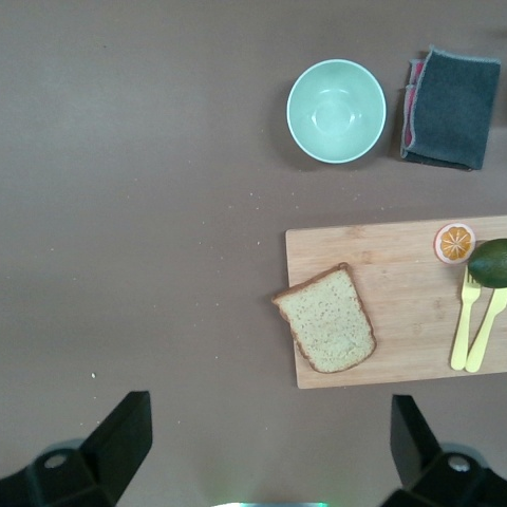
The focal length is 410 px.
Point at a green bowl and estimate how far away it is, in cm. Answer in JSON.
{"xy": [337, 100], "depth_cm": 52.4}
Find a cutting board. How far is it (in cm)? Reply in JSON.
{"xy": [410, 290], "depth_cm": 58.0}
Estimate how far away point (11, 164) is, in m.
0.55
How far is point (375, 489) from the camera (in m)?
0.66
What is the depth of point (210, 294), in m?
0.59
